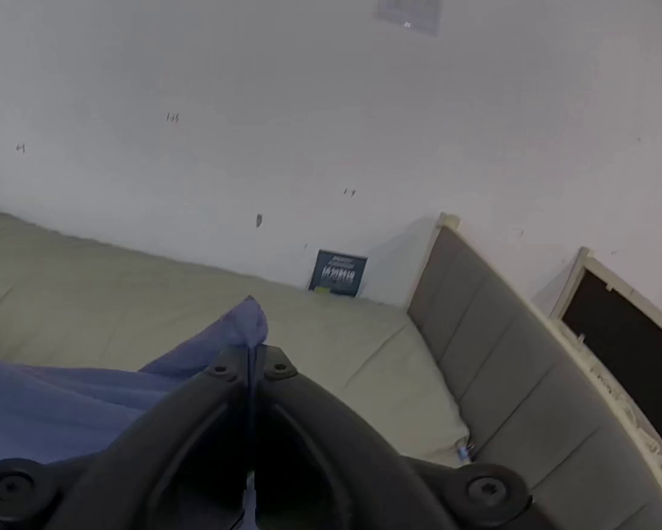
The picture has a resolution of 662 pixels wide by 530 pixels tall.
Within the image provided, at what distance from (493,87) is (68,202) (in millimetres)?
1580

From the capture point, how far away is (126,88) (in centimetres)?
84.7

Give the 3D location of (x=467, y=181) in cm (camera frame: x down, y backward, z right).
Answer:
(-26.9, -112.7, 48.6)

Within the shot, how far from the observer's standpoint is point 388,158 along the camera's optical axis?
1.062 metres

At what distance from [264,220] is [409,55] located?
71.8 centimetres

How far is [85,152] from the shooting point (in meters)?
0.917

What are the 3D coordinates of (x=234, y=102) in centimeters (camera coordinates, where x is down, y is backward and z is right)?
(-49.2, -92.4, -28.2)

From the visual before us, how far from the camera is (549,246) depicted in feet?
4.269

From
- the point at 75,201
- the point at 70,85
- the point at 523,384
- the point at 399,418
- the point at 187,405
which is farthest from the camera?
the point at 75,201

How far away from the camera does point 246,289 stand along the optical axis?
1.052 meters

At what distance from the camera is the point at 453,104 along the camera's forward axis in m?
1.003

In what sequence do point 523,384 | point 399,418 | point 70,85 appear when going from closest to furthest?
point 523,384 → point 399,418 → point 70,85

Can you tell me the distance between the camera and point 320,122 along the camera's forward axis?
3.240ft

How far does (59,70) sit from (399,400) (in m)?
1.441

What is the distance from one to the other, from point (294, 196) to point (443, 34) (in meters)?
0.727

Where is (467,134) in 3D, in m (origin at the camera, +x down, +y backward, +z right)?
(-0.411, -1.052, 0.477)

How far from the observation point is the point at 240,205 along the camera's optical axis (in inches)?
42.50

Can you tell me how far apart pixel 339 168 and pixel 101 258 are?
822mm

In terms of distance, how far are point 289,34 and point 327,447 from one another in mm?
1066

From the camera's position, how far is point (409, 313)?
1160 millimetres

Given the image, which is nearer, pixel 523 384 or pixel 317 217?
pixel 523 384

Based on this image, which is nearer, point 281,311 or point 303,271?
point 281,311

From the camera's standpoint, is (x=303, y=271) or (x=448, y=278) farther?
(x=303, y=271)
